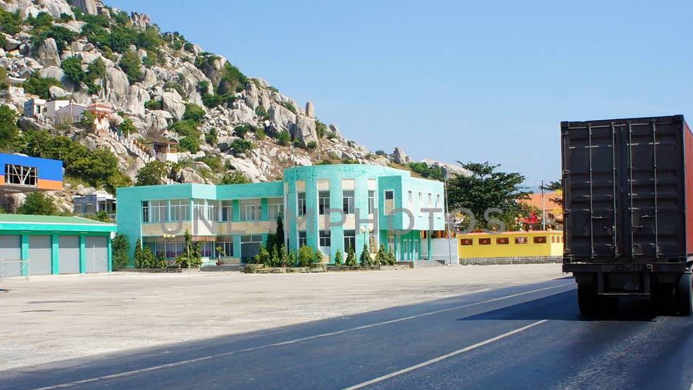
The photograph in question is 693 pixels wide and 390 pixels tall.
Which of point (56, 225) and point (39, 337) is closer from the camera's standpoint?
point (39, 337)

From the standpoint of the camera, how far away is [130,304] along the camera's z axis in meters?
27.1

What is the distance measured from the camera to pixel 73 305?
26.6m

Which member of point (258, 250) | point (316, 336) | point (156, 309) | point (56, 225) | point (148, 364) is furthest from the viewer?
point (258, 250)

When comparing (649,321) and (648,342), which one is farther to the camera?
(649,321)

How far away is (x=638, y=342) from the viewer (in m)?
12.6

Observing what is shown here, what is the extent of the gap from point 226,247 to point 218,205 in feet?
13.6

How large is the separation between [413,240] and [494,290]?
4164 centimetres

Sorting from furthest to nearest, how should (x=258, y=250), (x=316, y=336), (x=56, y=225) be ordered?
(x=258, y=250), (x=56, y=225), (x=316, y=336)

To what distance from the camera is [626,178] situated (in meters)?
16.2

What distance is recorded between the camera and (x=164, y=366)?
11502 mm

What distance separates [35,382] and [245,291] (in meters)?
23.2

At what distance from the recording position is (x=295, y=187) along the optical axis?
65402mm

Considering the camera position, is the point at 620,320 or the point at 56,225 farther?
the point at 56,225

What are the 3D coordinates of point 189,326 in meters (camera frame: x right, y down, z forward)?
(-3.90, 3.28, 18.45)

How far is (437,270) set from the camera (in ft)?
192

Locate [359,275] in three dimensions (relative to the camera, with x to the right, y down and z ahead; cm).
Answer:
(85, 548, 5061)

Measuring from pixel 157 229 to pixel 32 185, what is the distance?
3320cm

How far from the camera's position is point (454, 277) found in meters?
43.6

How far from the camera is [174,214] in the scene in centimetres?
7019

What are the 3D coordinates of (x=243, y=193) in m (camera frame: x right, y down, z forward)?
(-9.70, -0.15, 70.46)

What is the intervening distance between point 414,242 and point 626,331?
187 feet

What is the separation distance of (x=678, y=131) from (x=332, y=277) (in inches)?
1309
